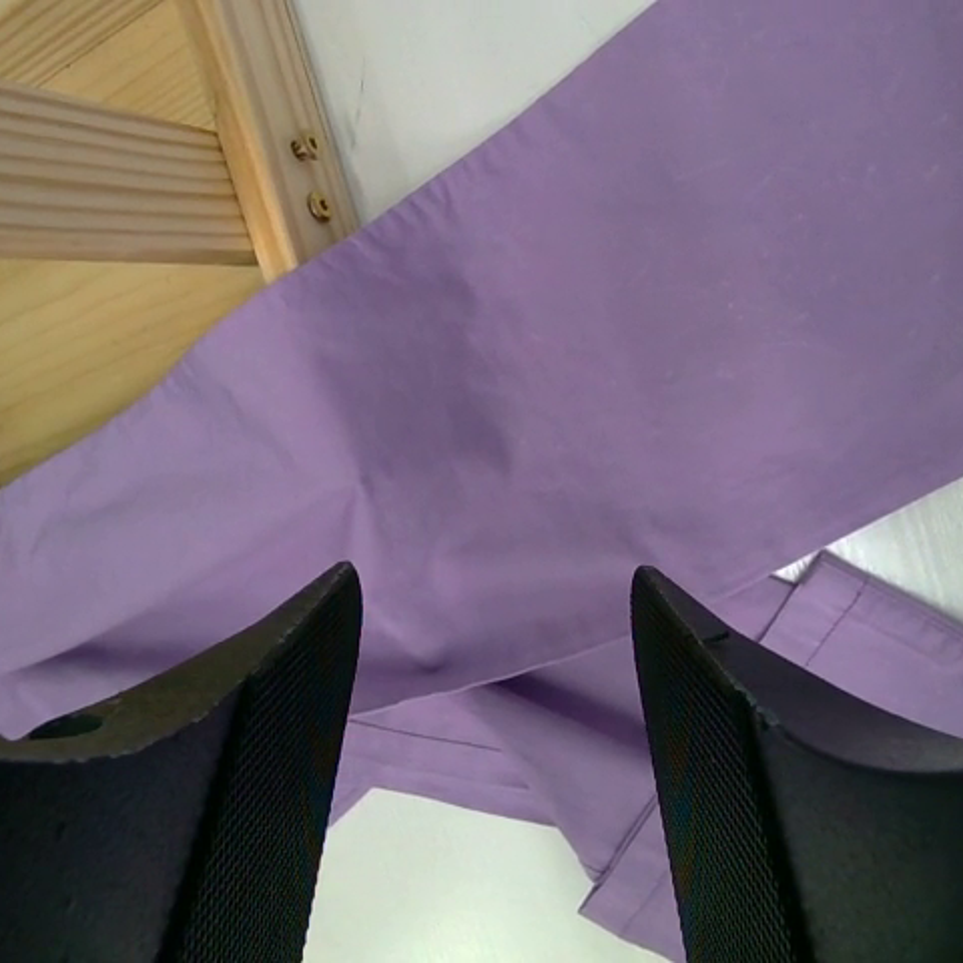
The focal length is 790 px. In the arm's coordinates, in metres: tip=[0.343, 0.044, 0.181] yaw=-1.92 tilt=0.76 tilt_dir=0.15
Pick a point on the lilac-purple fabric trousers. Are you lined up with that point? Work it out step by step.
Lilac-purple fabric trousers: pixel (799, 259)
Where the gripper would land if lowered straight down: (676, 443)
Gap right in the picture ≈ 0.038 m
Gap up in the picture ≈ 0.066 m
Picture right, in the arm's axes = (cos(yaw), sin(yaw)) = (cos(-1.92), sin(-1.92)) = (-0.342, -0.940)
Picture up, in the arm's axes = (-sin(yaw), cos(yaw)) = (0.940, -0.342)
Move = gap right × picture right + gap up × picture up = 0.038 × (-0.342, -0.940) + 0.066 × (0.940, -0.342) = (0.049, -0.058) m
Target = tip + move = (0.343, 0.044) + (0.049, -0.058) = (0.392, -0.014) m
Length of the move = √(0.049² + (-0.058)²) = 0.076 m
Lined up (within 0.02 m)? 0.076 ≥ 0.02, so no
